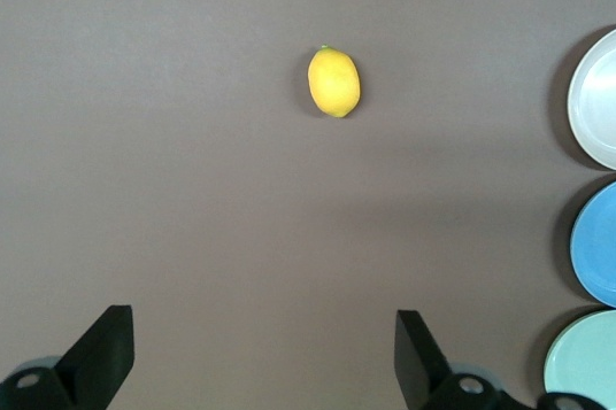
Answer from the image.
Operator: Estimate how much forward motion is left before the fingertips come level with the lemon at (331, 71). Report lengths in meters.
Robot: Close to 0.398 meters.
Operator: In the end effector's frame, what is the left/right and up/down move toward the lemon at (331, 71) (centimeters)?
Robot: Shift 5.7 centimeters to the right and 14.1 centimeters up.
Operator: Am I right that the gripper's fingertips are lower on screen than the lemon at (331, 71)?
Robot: Yes.
